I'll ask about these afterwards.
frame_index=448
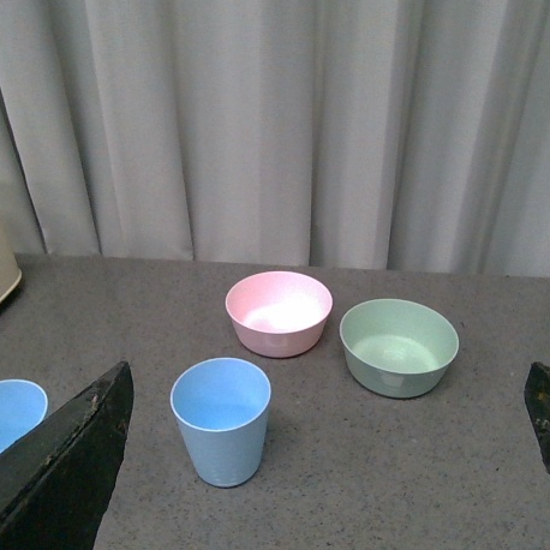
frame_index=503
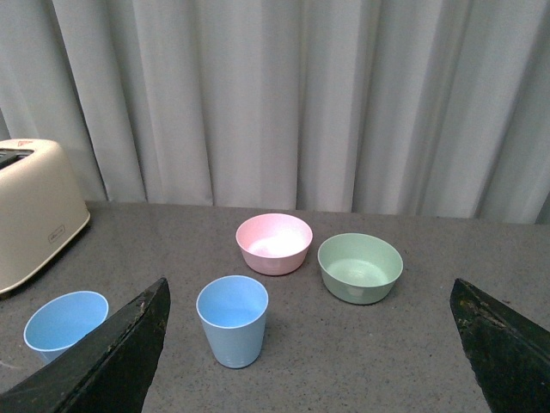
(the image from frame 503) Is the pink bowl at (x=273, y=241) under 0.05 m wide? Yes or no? no
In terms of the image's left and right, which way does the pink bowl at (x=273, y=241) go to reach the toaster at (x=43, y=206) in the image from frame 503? left
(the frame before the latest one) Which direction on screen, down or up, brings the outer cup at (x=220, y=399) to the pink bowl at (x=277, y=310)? up
